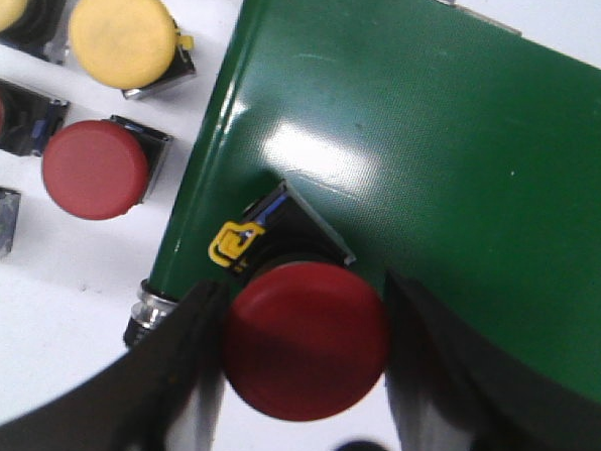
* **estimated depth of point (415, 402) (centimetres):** 10
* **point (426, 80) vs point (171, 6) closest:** point (426, 80)
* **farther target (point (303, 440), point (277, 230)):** point (303, 440)
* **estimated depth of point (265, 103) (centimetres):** 19
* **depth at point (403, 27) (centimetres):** 19
